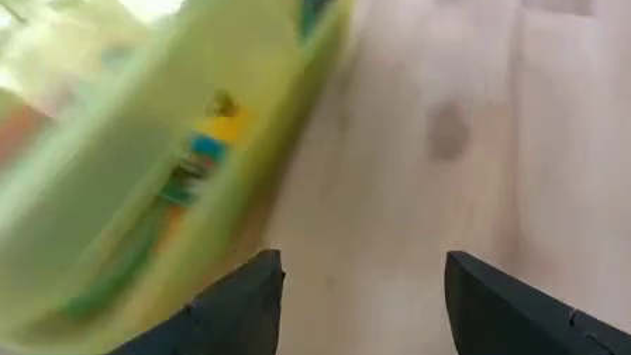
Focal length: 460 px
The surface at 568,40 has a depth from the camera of 0.237 m.
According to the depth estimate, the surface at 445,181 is 0.193 m from the camera.
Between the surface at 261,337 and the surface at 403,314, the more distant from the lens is the surface at 403,314.
